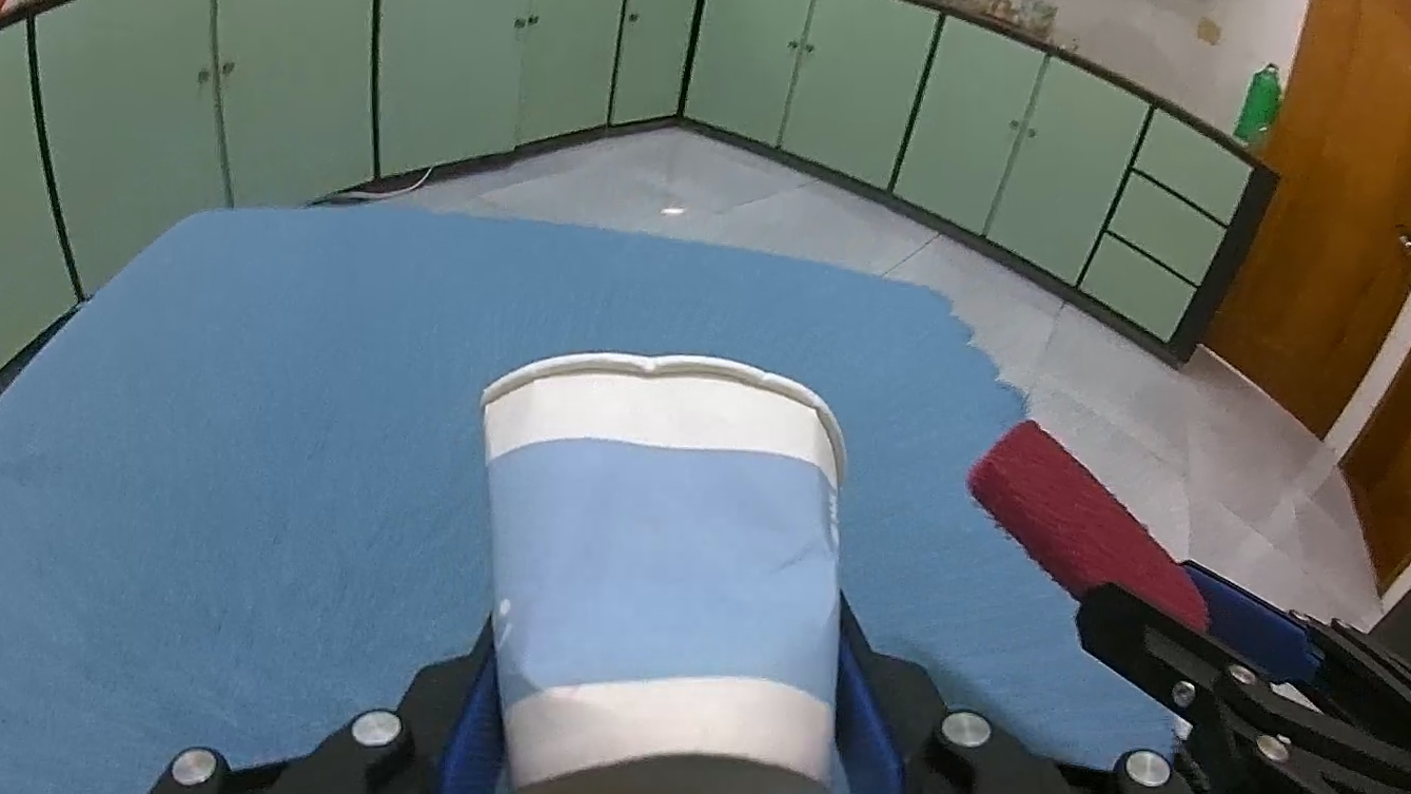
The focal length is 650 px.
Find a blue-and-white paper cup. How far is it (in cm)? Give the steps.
Position in the image: (665, 497)
Endpoints: (495, 589), (838, 589)
Span in the image = 838 - 495 = 343 px
Real span: about 5.0 cm
Distance = focal length * real span / span in the image = 650 * 5.0 / 343 = 9.5 cm
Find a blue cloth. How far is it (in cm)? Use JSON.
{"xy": [214, 525], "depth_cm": 18.1}
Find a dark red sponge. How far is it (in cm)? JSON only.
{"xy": [1034, 487], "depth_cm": 13.4}
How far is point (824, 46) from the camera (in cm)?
184.3
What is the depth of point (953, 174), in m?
1.82
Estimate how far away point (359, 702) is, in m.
0.15
